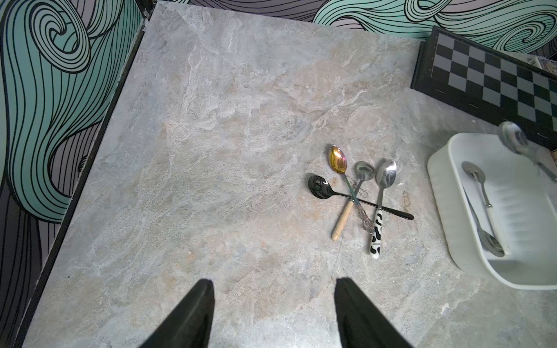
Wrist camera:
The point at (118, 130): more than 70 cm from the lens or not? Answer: No.
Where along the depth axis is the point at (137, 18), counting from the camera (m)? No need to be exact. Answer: Looks like 0.50 m.
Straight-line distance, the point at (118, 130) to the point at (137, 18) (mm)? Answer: Around 332 mm, point to point.
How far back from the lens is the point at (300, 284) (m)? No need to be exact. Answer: Roughly 0.31 m from the viewpoint.
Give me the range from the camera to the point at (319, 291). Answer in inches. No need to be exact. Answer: I'd say 12 in.
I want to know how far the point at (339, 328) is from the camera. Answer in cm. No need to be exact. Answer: Its depth is about 9 cm.
